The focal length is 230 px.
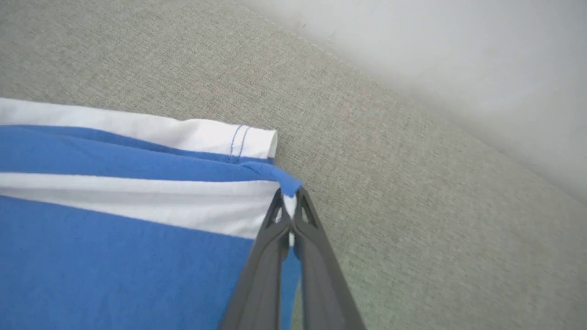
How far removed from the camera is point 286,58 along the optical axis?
0.166 m

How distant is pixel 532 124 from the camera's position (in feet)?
0.704

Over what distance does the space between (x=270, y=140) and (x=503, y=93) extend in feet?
0.748

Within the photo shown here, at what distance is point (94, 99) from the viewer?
0.130 meters

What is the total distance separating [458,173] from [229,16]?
204 mm

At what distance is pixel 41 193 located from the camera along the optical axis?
0.108 metres

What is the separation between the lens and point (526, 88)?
0.621 feet

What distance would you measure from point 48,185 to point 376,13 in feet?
0.847

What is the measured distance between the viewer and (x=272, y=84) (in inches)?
6.17

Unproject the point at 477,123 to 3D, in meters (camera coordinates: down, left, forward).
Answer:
(-0.064, -0.199, 0.239)

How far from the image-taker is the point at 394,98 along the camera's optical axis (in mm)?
172

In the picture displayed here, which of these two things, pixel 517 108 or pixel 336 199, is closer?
pixel 336 199

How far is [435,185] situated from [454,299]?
0.069m

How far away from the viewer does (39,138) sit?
0.115m

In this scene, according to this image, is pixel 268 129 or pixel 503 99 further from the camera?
pixel 503 99

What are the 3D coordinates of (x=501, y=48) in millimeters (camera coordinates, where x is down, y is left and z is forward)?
(-109, -167, 173)

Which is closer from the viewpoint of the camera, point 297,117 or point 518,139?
point 297,117

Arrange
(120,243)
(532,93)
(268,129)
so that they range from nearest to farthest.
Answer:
(120,243), (268,129), (532,93)

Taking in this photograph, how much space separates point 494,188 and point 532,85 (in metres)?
0.115

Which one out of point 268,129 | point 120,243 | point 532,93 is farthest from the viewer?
point 532,93

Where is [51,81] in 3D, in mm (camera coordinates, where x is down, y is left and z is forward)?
(-62, 147, 130)

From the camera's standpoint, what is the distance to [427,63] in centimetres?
21.0

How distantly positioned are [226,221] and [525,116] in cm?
29.0
